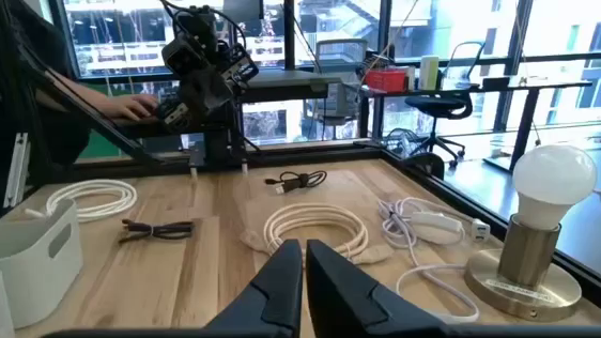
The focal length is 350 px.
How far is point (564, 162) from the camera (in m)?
0.293
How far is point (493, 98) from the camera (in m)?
3.799
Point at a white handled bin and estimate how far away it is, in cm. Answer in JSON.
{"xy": [30, 249], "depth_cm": 31.4}
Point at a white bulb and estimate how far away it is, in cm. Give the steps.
Position in the image: (556, 172)
Edges: (555, 146), (555, 228)
Size in pixels = 228 - 146 = 82 px
True size ~ 7.5 cm
Depth = focal length * true size / size in pixels = 350 * 7.5 / 82 = 32.0 cm
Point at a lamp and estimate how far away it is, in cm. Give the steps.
Position in the image: (522, 285)
Edges: (508, 312), (586, 154)
Size in pixels = sqrt((586 - 508)**2 + (312 - 154)**2) = 176 px
True size ~ 15.7 cm
Depth = focal length * true size / size in pixels = 350 * 15.7 / 176 = 31.2 cm
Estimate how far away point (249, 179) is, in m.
0.702
